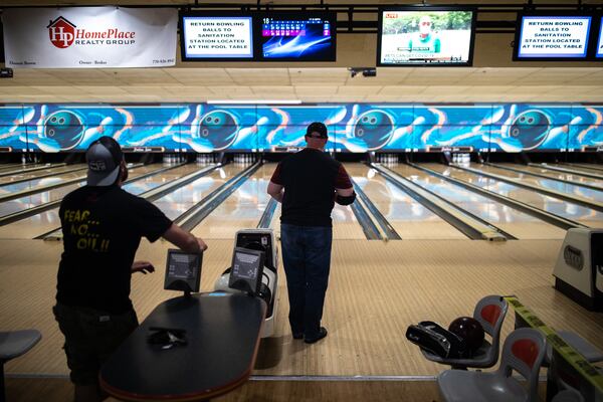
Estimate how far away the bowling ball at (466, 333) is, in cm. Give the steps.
Endpoints: (455, 318), (481, 346)
True span ≈ 17.4 cm
Apparent span = sqrt((481 - 455)^2 + (346 - 318)^2) = 38 px
Focal length ≈ 480 px
Depth = focal length * true span / apparent span = 480 * 17.4 / 38 = 219.8 cm
